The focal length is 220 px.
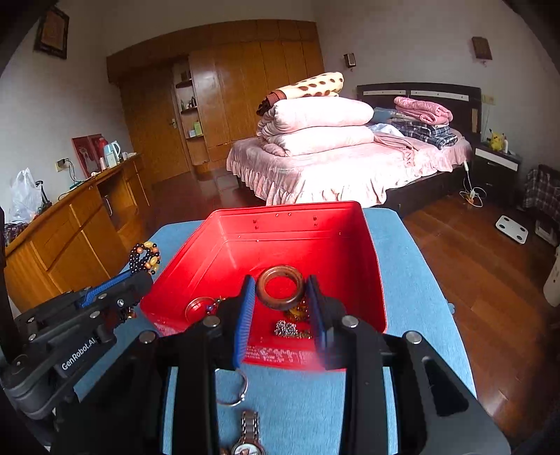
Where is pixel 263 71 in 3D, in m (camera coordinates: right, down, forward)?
(-0.285, -2.590, 2.820)

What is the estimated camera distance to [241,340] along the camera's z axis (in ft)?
0.25

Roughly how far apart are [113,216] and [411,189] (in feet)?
7.02

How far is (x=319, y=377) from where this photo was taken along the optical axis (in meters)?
0.17

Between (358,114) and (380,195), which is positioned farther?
(358,114)

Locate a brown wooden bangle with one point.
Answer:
(280, 288)

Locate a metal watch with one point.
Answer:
(249, 438)

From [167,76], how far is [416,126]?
379.6 cm

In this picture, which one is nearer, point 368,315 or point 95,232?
point 368,315

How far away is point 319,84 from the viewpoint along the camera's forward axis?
3.331ft

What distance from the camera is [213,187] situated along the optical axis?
267.5cm

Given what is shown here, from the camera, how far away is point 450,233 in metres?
1.06

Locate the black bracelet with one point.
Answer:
[145, 257]

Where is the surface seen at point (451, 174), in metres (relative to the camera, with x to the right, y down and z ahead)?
(1.405, -0.459, 1.309)

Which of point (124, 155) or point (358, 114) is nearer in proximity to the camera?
point (358, 114)

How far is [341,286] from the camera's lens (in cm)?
27.1

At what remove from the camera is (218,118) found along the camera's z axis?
9.703 feet

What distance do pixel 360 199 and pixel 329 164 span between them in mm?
233

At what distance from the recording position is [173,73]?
8.261 feet

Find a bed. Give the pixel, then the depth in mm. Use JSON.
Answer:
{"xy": [350, 165], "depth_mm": 987}

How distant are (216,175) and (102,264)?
2.61 m
